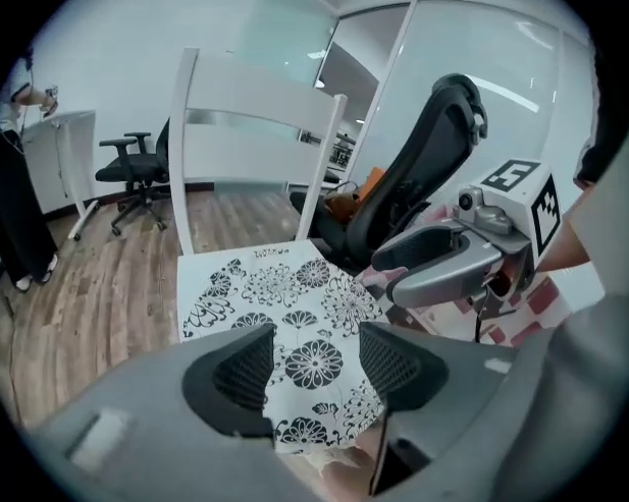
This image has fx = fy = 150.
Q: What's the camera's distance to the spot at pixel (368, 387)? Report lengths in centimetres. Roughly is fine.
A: 23
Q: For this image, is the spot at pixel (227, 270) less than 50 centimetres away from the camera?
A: yep
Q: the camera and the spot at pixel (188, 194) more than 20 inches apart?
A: yep
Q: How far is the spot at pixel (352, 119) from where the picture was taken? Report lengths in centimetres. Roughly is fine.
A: 233
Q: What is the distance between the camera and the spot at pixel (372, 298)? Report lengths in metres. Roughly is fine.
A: 0.38
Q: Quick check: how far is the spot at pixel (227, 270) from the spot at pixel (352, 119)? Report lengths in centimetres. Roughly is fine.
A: 335
